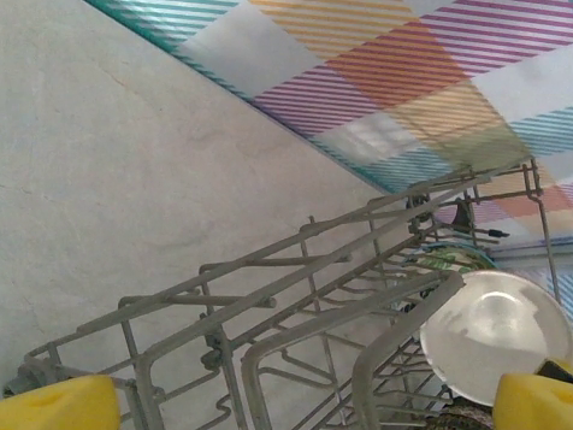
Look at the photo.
Q1. How far is the white bowl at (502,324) laterally from where the fingertips are? In centimetres, please. Tell me briefly.
A1. I'd say 16.9 cm to the right.

Q2. How far from the camera would you say the white bowl is? In centimetres, please. Tell me briefly.
A2. Depth: 39.6 cm.

